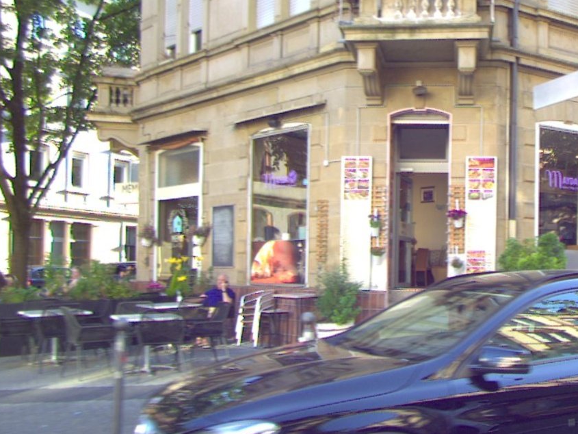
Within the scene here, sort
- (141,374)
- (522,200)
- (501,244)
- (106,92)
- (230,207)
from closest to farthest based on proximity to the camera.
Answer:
(141,374)
(501,244)
(522,200)
(230,207)
(106,92)

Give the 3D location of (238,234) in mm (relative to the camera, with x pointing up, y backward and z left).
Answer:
(-326, -13313, 928)

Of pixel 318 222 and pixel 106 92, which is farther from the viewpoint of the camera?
pixel 106 92

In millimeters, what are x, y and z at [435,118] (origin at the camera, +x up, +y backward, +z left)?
(1592, -11100, -2450)

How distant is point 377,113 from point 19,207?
42.6ft

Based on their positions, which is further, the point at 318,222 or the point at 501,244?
the point at 318,222

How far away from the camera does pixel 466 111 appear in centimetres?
1076

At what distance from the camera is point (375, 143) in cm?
1109

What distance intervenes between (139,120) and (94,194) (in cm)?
2170

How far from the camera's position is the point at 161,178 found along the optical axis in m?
16.1

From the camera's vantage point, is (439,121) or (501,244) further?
(439,121)

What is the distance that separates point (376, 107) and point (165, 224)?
22.2 ft

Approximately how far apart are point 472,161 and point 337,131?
2279 mm

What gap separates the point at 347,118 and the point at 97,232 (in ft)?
92.9

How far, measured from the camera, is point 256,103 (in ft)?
42.8

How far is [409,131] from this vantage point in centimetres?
1371

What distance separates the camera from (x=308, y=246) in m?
11.7

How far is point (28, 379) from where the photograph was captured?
8.87 meters

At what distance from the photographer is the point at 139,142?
1645 cm

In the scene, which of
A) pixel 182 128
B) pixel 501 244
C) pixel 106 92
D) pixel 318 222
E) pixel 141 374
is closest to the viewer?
pixel 141 374

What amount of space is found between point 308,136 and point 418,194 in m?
5.80

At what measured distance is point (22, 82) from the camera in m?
22.8

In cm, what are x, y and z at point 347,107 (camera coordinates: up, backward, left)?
(173, -1127, -99)
